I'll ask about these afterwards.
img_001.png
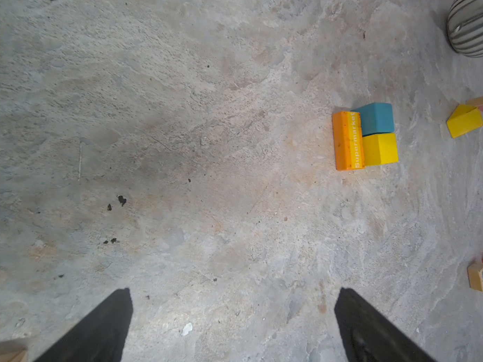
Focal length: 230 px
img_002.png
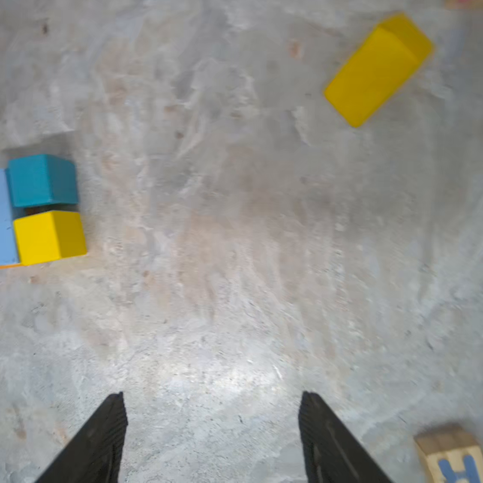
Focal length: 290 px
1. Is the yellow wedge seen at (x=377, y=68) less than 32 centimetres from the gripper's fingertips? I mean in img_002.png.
Yep.
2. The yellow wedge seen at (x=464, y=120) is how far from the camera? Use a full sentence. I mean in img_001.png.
The yellow wedge seen at (x=464, y=120) lies at roughly 35 centimetres from the camera.
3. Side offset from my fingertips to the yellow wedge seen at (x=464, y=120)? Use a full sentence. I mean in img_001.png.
The left/right gap between the gripper fingers and the yellow wedge seen at (x=464, y=120) measures 35 centimetres to the right.
